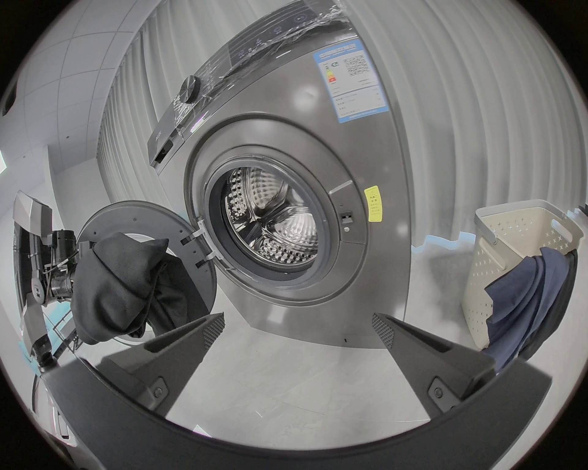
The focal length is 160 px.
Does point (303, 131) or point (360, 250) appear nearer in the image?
point (303, 131)

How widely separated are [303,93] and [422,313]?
722 mm

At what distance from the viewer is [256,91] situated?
0.190 m

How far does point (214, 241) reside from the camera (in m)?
0.427

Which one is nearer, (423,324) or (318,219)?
(318,219)

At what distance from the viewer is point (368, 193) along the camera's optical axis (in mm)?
214

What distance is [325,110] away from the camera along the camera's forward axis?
0.589ft

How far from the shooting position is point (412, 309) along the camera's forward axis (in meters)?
0.486

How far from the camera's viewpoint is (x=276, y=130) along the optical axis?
8.78 inches

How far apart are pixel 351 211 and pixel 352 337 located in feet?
1.292

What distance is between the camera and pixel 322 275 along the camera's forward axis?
33.3 centimetres

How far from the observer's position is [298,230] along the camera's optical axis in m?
0.660

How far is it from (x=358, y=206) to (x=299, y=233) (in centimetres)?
43.2

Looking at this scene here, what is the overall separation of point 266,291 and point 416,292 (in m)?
0.601

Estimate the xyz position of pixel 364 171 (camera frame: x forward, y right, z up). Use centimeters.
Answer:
(20.3, 9.8, 8.8)

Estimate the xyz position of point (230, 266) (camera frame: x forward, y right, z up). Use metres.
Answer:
(0.469, -0.200, -0.098)

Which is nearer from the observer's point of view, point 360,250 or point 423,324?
point 360,250
